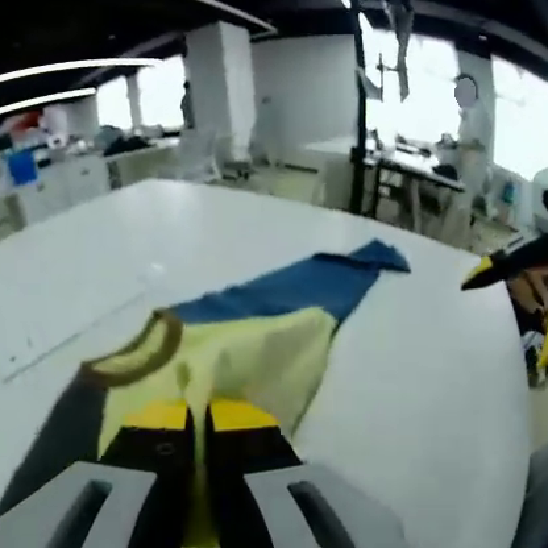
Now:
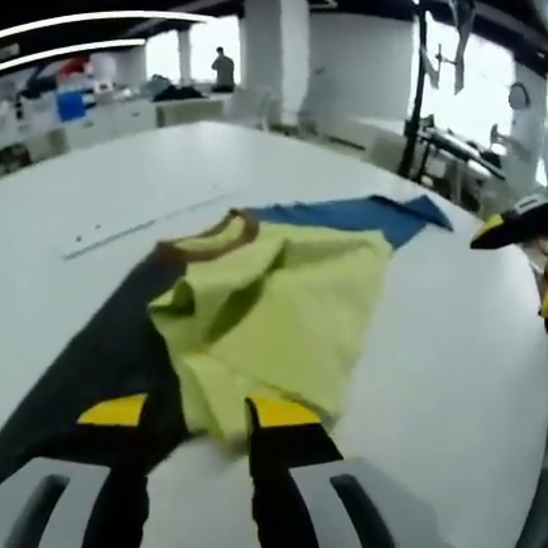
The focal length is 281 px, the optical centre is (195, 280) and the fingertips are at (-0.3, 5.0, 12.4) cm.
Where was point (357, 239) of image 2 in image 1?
[294, 322]
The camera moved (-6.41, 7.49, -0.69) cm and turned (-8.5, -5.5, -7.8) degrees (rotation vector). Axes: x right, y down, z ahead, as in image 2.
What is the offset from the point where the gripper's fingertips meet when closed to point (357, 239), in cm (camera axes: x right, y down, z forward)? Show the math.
In image 1: (294, 322)
Lens distortion: too large to triangulate
Depth ≈ 27.2 cm
Right of the camera ≈ 18.0 cm
Down from the camera ≈ -4.6 cm
Offset = (right, down, depth) - fingertips = (18.0, -4.6, 27.2) - (-0.3, 5.0, 12.4) = (18.3, -9.6, 14.8) cm
Between the fingers? no
